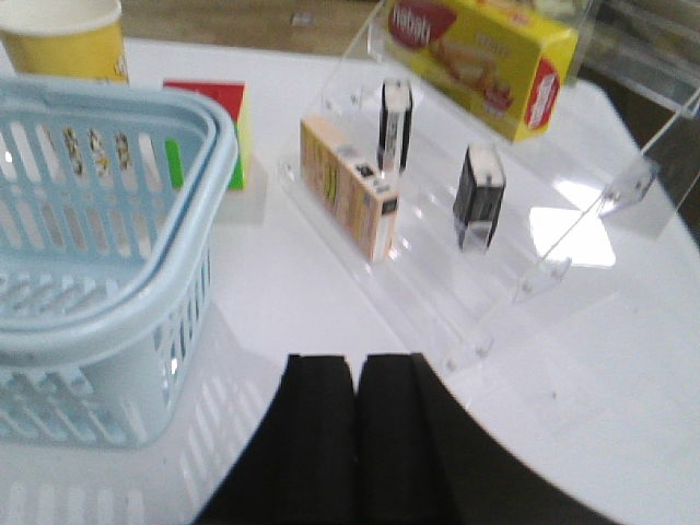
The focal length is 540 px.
Query: nearer the camera? point x=303, y=238 or point x=594, y=490
Result: point x=594, y=490
Query: Tell me if point x=46, y=454 is nearer to the camera than 15cm. Yes or no?
Result: no
Query: Distance from camera: which is greater, point x=67, y=362 or point x=419, y=359?
Result: point x=67, y=362
Query: For this image, determine the depth of point x=673, y=286. Report lengths in cm. Digits only.
Result: 53.9
